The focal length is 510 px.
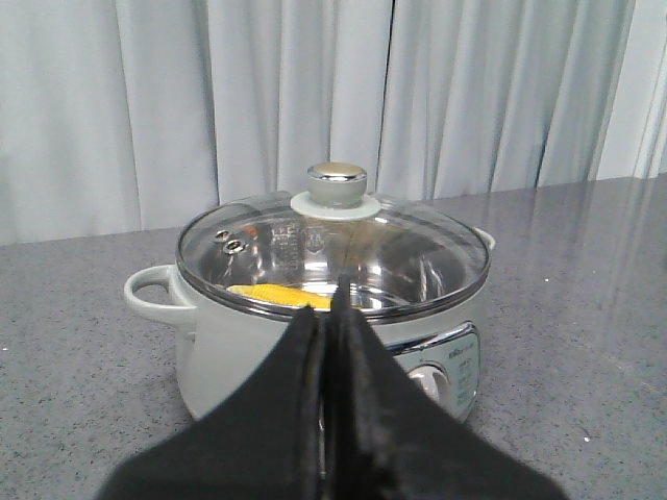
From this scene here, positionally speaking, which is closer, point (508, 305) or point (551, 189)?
point (508, 305)

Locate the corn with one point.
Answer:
(279, 297)

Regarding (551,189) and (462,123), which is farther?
(551,189)

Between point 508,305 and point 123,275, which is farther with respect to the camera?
point 123,275

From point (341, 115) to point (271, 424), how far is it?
31.55 inches

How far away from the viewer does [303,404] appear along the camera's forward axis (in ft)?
0.264

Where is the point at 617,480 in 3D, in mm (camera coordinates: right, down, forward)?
(200, 179, 363)

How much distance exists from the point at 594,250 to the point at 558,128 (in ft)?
1.196

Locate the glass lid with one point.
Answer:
[331,255]

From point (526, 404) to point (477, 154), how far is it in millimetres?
629

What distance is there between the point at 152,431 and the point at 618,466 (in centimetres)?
34.9

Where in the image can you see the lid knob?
[336, 186]

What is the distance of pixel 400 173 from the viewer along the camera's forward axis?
3.063 ft

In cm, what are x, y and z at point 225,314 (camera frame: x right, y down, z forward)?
(-6.8, 5.4, 31.8)

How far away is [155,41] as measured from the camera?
68.5 centimetres

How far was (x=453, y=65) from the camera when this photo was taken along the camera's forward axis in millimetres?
886

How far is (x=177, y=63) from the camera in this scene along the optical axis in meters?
0.706

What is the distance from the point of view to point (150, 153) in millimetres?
737

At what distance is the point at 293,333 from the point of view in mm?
107

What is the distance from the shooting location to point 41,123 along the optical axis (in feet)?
2.213
